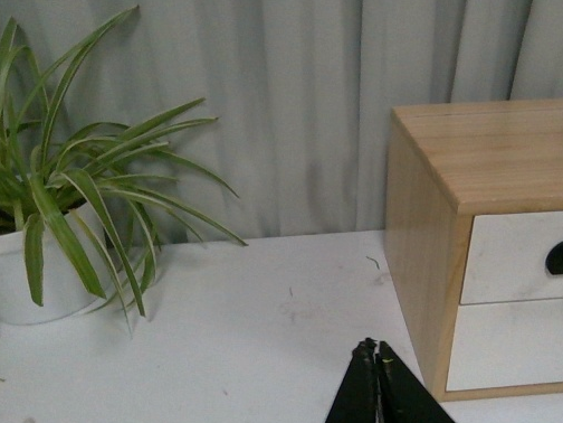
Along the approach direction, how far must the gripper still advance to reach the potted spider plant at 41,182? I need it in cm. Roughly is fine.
About 33cm.
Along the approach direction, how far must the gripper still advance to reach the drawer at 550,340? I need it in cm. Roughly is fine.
About 21cm.
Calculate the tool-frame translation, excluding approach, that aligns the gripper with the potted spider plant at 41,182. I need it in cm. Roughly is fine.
The sideways and vertical offset from the gripper's axis to the potted spider plant at 41,182 is 28cm to the left and 9cm down.
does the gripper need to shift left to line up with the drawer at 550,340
No.
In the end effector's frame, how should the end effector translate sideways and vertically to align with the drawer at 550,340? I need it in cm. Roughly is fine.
In gripper coordinates, pointing the fingers straight at the drawer at 550,340 calls for a shift of 19cm to the right and 19cm down.
